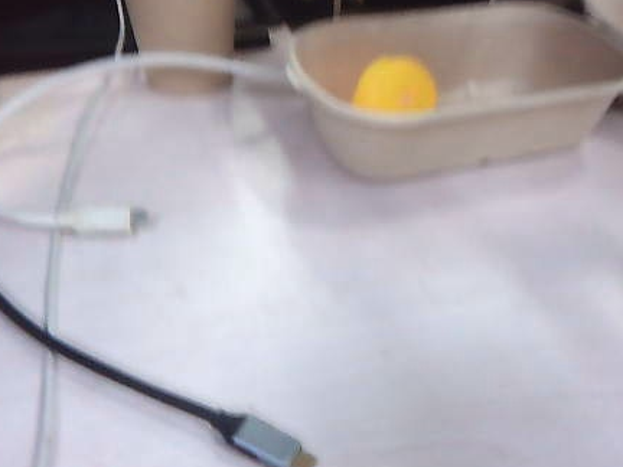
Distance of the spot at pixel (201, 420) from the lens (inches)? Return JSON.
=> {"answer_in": 9.0}
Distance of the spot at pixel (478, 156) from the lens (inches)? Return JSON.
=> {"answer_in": 13.3}
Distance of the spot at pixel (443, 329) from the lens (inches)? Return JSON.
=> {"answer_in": 10.3}
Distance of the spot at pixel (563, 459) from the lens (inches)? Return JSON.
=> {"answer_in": 8.5}
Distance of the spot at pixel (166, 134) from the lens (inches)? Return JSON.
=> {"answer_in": 14.5}
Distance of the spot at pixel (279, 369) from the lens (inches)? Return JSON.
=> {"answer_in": 9.6}
